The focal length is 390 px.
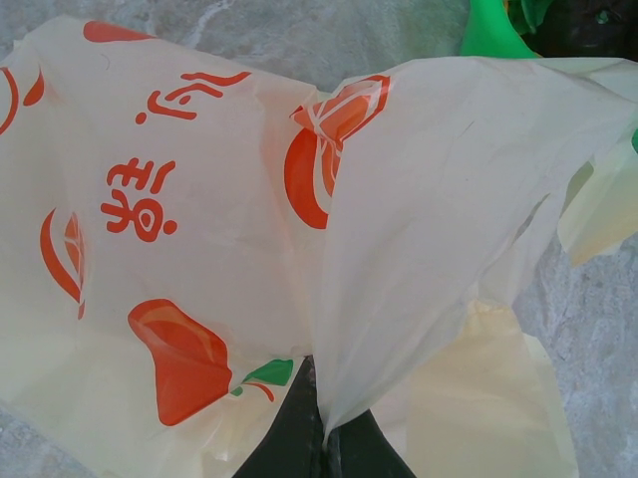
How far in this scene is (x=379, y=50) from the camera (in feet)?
0.98

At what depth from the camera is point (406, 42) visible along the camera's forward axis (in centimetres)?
30.0

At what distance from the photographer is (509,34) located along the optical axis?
204mm

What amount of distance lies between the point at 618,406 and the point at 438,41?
317 mm

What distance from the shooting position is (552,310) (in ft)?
0.98

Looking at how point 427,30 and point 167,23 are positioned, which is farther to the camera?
point 427,30

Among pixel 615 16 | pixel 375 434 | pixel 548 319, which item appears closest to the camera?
pixel 375 434

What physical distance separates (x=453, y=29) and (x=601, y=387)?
11.90 inches

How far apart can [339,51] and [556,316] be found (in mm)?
262

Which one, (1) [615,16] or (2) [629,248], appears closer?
(1) [615,16]

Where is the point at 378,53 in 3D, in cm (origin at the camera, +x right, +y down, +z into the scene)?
(4.6, -14.4, 29.7)

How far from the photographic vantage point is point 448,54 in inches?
11.87

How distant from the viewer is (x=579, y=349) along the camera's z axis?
0.30 m

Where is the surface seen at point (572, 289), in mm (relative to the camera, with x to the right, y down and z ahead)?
(199, 38, 302)

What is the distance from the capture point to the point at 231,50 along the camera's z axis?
0.28 m

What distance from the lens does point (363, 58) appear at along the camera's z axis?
29.6 cm

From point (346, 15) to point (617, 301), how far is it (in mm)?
308

